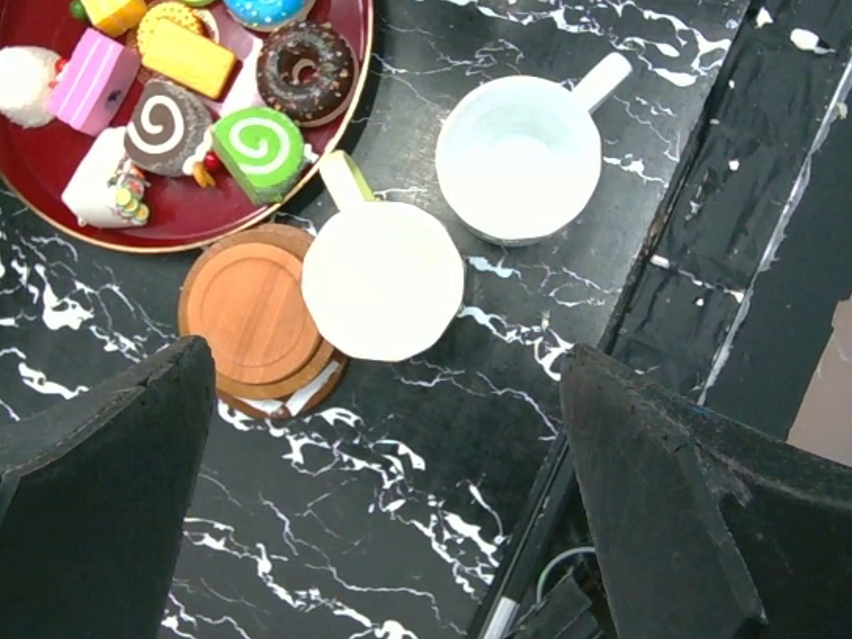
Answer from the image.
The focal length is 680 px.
**Question:** How far does the hand have to reach forward to get level with the white mug at pixel (520, 135)?
**Answer:** Measured along the approach axis, the fingertips are short of the white mug at pixel (520, 135) by 211mm.

**Question:** Is the white mug at pixel (520, 135) rightward of where the gripper currently is? Answer yes or no.
**Answer:** yes

